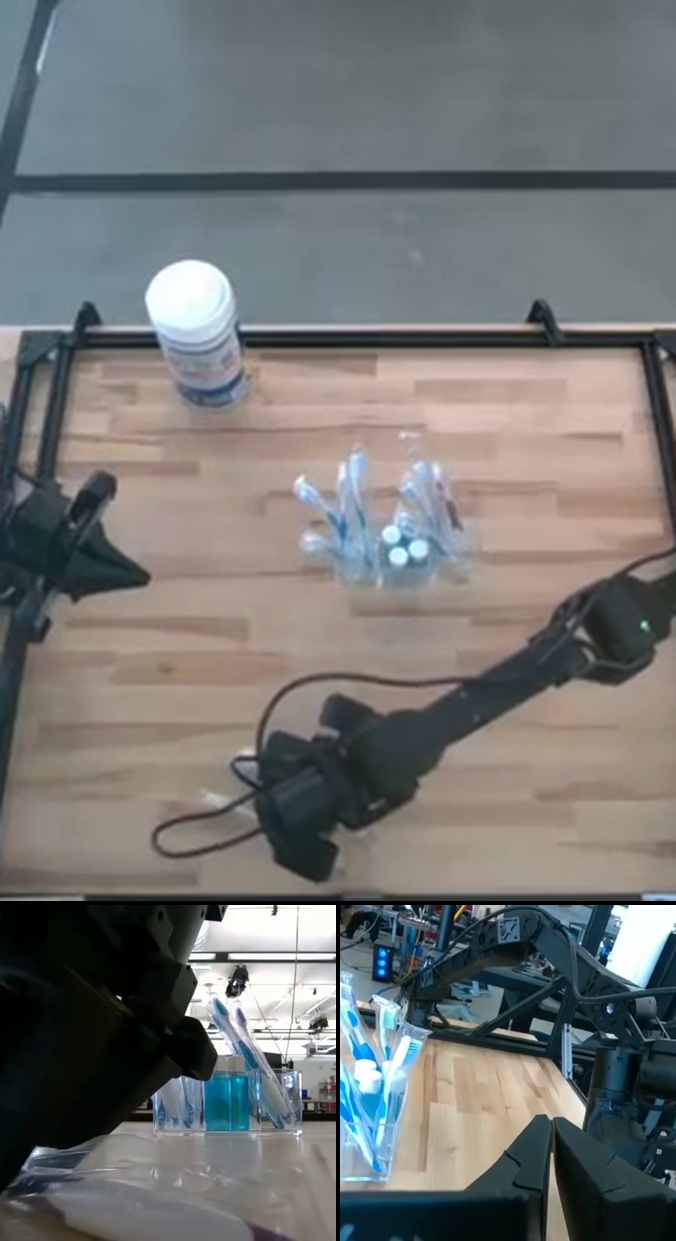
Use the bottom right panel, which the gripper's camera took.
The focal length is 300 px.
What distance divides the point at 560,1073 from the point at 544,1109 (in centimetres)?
18.8

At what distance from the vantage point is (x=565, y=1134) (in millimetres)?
88

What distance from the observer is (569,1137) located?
87mm

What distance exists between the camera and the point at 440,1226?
1.43 inches

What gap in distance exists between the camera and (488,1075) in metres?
0.639

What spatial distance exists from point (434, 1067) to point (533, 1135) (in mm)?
545

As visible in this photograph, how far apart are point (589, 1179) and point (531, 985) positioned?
1.079 meters

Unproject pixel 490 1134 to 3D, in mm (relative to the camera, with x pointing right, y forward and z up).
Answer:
(-26, 471, -96)

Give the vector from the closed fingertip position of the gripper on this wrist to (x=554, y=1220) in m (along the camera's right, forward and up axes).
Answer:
(0.035, 0.215, -0.141)

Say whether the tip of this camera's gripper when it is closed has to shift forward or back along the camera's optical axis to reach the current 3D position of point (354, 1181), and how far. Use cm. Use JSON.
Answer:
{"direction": "forward", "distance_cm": 22.6}

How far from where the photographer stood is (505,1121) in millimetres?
514

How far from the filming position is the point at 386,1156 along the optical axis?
1.135 feet

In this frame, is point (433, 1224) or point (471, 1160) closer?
point (433, 1224)

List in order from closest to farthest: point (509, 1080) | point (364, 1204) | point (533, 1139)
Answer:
point (364, 1204)
point (533, 1139)
point (509, 1080)

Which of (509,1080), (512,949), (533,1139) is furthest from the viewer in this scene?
(509,1080)

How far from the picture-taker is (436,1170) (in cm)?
38.0

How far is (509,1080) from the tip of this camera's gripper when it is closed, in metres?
0.538

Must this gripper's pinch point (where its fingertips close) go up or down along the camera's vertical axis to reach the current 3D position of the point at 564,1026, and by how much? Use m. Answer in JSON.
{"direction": "up", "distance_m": 0.140}

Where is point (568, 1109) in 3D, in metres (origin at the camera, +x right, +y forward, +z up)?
(0.123, 0.607, -0.075)

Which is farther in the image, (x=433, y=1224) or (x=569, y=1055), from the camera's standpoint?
(x=569, y=1055)

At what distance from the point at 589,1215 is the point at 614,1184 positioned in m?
0.013

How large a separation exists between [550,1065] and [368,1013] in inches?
17.80

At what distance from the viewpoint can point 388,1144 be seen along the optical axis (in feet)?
1.124

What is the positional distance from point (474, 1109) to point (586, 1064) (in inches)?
18.14

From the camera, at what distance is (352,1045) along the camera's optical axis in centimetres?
36.9

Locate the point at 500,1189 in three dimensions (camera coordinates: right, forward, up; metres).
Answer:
(-0.001, 0.058, -0.023)

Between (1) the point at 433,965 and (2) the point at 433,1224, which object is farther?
(1) the point at 433,965
